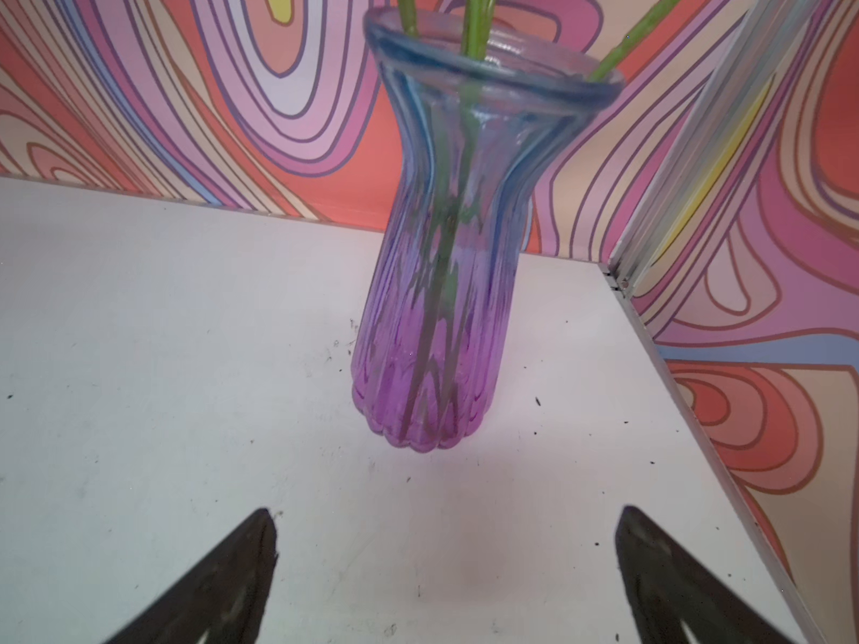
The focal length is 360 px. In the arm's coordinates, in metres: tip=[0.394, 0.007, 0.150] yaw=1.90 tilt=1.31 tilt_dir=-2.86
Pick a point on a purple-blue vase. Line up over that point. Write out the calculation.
Purple-blue vase: pixel (435, 312)
Where the gripper would land: (390, 635)
Error right in the picture ≈ 0.005 m
Error up in the picture ≈ 0.109 m
Picture right, in the arm's axes = (cos(yaw), sin(yaw)) = (cos(1.90), sin(1.90)) = (-0.323, 0.946)
Picture up, in the arm's axes = (-sin(yaw), cos(yaw)) = (-0.946, -0.323)
Move = error right · picture right + error up · picture up = 0.005 · (-0.323, 0.946) + 0.109 · (-0.946, -0.323) = (-0.105, -0.030) m
Goal = tip + move = (0.394, 0.007) + (-0.105, -0.030) = (0.289, -0.023) m
Distance to move = √((-0.105)² + (-0.030)²) = 0.109 m
Lined up to begin with (within 0.02 m)? 0.109 ≥ 0.02, so no
